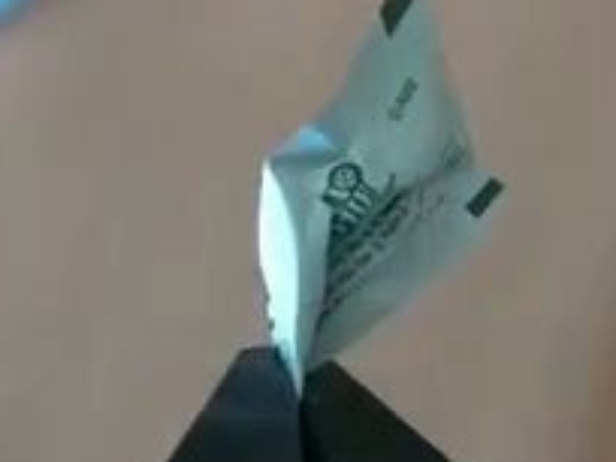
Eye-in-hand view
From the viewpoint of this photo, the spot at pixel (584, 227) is 8.2 inches away.
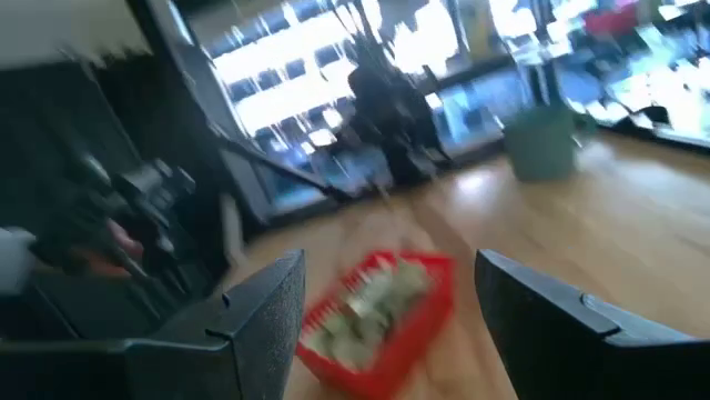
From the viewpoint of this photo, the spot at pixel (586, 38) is 92.2 inches away.
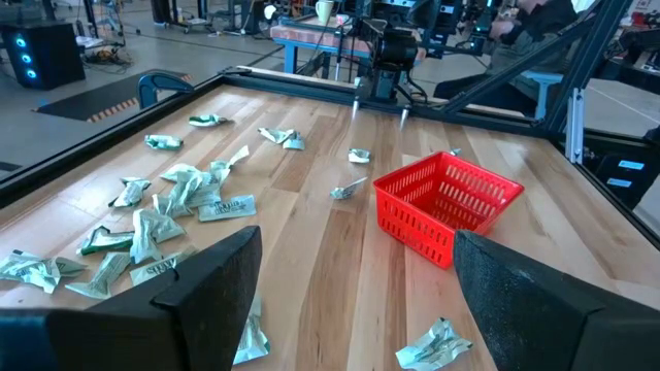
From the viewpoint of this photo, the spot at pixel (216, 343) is 3.0 inches away.
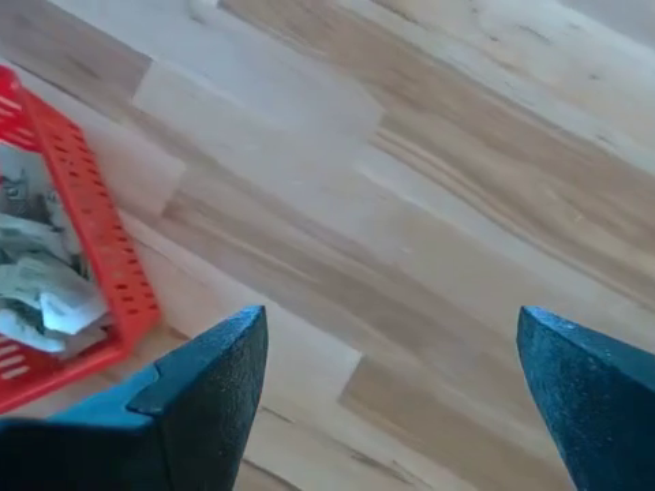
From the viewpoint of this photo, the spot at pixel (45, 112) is 9.4 inches away.
